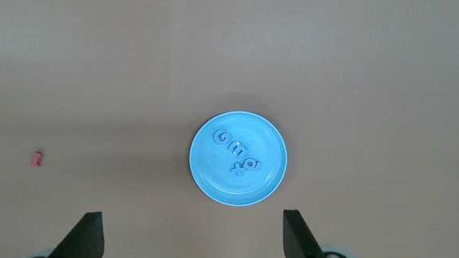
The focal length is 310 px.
Width of the blue plate seen at (238, 150) please. Answer in meters. Round it. Number only. 0.20
